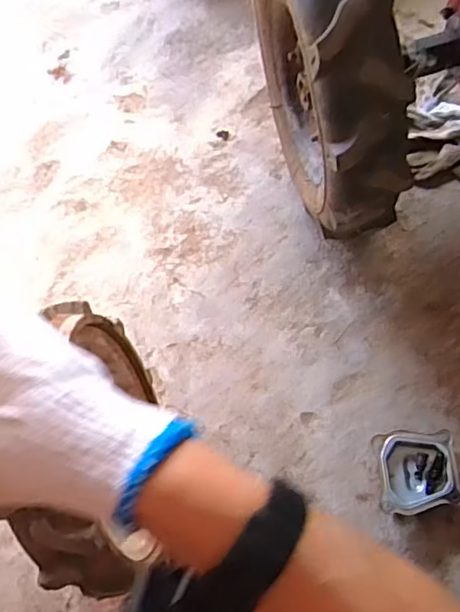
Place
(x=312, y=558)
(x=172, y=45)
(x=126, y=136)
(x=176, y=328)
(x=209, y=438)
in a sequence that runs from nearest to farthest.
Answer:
(x=312, y=558), (x=209, y=438), (x=176, y=328), (x=126, y=136), (x=172, y=45)

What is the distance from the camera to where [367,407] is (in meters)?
0.866

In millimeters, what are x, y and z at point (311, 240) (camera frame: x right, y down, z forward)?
(152, -116, 1076)

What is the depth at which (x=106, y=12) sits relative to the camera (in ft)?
5.084

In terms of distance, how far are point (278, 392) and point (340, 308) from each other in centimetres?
19.1

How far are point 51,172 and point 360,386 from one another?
0.756 metres

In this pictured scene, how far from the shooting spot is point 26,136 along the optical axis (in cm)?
130.6

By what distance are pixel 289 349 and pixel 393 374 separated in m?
0.173

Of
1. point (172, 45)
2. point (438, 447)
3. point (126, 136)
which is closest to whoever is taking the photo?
point (438, 447)

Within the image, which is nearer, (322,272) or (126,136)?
(322,272)

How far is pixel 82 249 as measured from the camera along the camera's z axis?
1136mm

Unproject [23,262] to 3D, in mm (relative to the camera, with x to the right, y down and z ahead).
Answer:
(-364, -69, 1126)

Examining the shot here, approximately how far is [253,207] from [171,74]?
44.0 cm

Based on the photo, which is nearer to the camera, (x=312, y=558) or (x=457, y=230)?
(x=312, y=558)

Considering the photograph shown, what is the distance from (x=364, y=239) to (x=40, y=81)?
0.832 m

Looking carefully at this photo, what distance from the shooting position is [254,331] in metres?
0.976

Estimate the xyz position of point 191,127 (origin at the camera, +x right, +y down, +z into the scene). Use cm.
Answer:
(-7.1, -35.7, 127.8)

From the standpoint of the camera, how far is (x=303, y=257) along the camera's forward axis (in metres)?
1.055

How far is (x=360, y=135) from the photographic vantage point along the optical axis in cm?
71.9

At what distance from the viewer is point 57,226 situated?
1174 mm

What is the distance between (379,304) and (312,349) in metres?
0.149

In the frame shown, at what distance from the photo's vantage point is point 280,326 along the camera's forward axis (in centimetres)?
97.7
